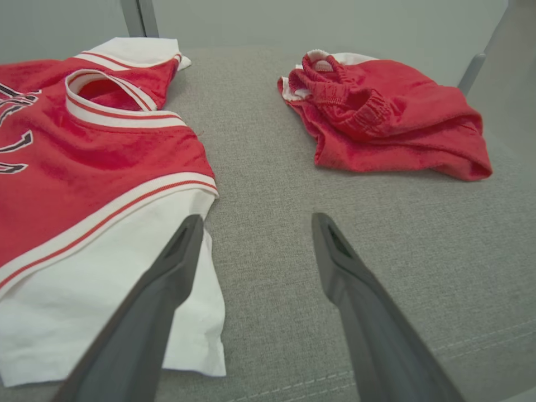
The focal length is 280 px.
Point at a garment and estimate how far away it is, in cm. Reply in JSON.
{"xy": [392, 121], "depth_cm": 21.5}
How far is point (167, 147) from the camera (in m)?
0.221
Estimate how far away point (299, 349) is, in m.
0.160
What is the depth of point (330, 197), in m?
0.217
